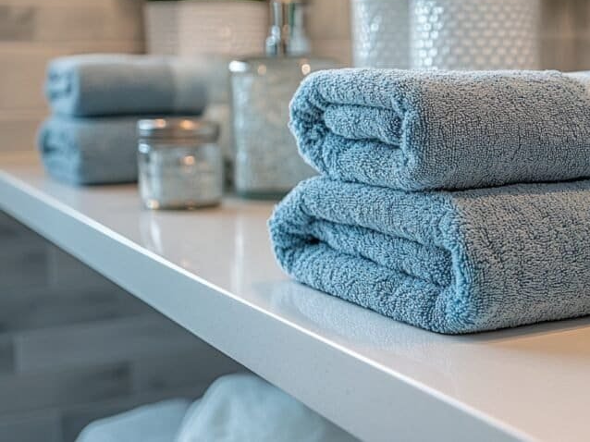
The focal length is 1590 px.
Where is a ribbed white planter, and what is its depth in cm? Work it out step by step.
Position in the image: (474, 28)
Edges: (411, 28), (538, 28)
Span in pixels = 538 - 411 = 127 px
True span ~ 9.2 cm
Distance = focal length * true span / span in pixels = 1590 * 9.2 / 127 = 115.2 cm
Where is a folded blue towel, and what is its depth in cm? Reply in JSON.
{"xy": [485, 250], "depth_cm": 79.3}
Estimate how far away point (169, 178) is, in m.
1.254
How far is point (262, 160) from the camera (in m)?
1.301
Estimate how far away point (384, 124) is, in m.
0.834
